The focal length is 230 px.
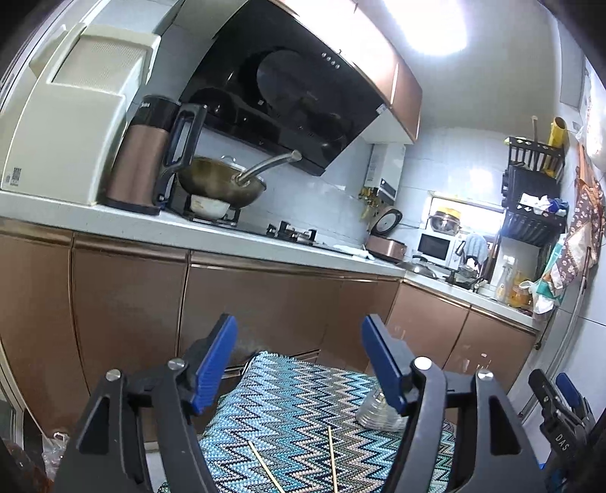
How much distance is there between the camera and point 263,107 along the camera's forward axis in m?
0.825

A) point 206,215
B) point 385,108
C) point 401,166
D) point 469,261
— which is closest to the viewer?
point 206,215

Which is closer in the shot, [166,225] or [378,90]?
[166,225]

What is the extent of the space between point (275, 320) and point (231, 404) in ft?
0.979

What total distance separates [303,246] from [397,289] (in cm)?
79.6

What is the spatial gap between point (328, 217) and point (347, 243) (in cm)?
31.4

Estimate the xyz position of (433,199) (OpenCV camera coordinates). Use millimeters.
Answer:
(1144, -480, 1718)

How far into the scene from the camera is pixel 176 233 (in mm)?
420

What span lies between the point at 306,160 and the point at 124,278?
1085 mm

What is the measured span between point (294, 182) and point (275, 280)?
32.20 inches

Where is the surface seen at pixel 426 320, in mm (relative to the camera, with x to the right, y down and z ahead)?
(709, 359, 1129)

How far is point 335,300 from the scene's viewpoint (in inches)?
33.83

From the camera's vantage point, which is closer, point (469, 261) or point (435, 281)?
point (435, 281)

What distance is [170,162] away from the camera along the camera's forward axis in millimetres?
412

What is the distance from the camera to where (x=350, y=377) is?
2.108 feet

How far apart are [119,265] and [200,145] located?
751mm

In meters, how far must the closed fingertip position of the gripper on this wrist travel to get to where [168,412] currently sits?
0.090

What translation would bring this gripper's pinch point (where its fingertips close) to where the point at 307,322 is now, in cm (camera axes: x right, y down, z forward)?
(2.8, 19.5, 65.7)

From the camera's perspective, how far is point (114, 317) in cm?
36.2

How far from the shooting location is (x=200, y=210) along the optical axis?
56.4 cm

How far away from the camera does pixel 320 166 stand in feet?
4.197

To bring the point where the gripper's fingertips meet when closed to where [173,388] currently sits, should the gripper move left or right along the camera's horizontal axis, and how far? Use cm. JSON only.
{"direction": "left", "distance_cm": 4.4}

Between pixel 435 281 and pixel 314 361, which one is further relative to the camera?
pixel 435 281

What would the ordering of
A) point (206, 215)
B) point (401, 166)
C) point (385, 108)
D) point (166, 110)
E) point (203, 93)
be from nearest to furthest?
point (166, 110)
point (206, 215)
point (203, 93)
point (385, 108)
point (401, 166)

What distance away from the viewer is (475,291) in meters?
1.221

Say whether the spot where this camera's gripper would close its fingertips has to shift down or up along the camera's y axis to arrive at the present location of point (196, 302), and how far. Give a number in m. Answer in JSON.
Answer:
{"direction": "down", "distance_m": 0.071}

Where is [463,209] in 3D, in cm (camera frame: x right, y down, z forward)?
(135.6, -38.7, 155.7)
